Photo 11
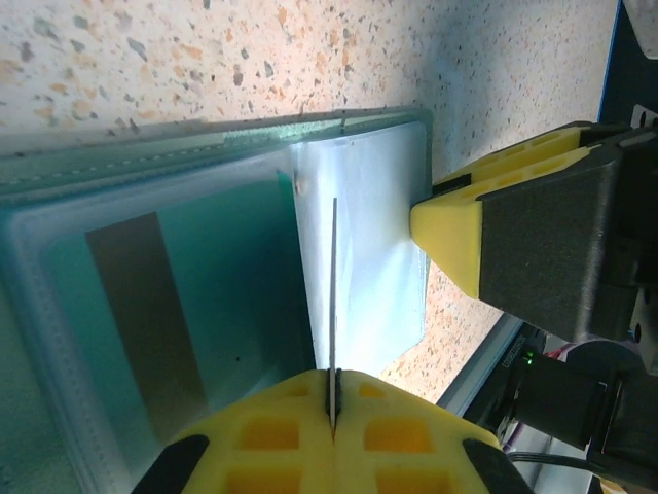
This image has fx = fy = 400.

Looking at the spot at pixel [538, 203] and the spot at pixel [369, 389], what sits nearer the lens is the spot at pixel [369, 389].
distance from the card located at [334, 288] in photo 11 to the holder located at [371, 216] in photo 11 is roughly 3 cm
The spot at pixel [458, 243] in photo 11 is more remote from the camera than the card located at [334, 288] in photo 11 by 2 cm.
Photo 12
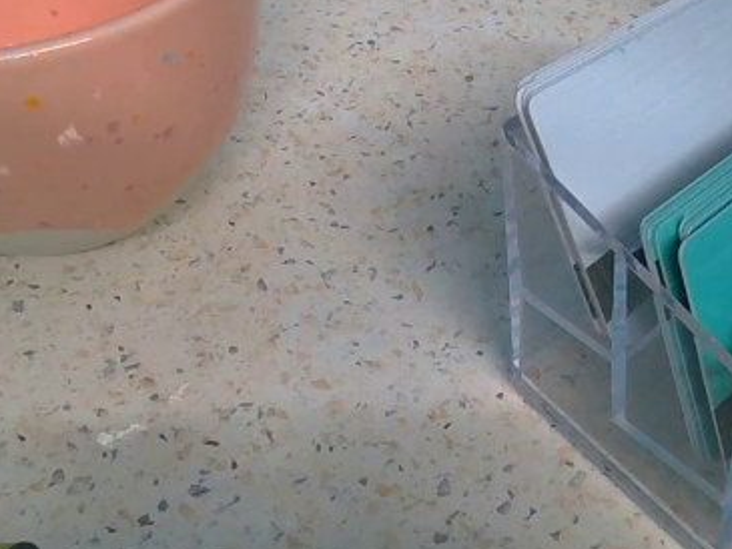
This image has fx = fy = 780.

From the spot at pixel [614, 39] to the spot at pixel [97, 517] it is 15 cm.
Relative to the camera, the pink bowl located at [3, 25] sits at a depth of 23 cm.
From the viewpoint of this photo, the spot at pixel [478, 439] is 18 cm away.
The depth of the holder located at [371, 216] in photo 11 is 13 cm.
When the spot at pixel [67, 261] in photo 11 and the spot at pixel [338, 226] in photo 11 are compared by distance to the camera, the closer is the spot at pixel [67, 261] in photo 11.
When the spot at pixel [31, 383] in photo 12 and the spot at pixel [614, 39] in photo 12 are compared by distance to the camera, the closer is the spot at pixel [614, 39] in photo 12.
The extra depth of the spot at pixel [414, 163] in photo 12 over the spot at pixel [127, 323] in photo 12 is 4 cm.
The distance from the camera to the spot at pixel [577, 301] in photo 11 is 12 cm.
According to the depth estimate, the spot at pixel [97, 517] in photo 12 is 17 cm from the camera.
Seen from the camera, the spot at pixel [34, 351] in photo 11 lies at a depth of 7 cm.
